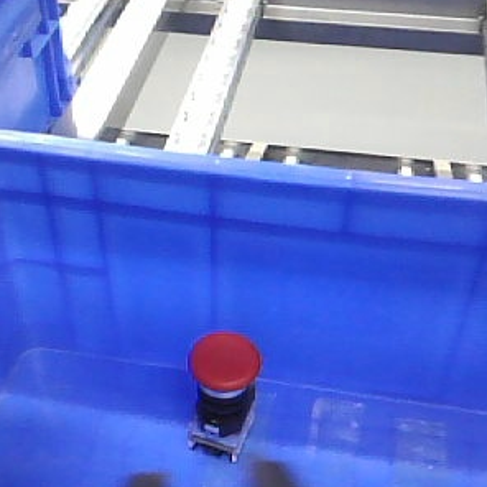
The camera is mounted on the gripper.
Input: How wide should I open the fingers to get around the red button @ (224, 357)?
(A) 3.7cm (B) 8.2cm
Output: A
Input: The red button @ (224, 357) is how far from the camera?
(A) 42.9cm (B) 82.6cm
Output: A
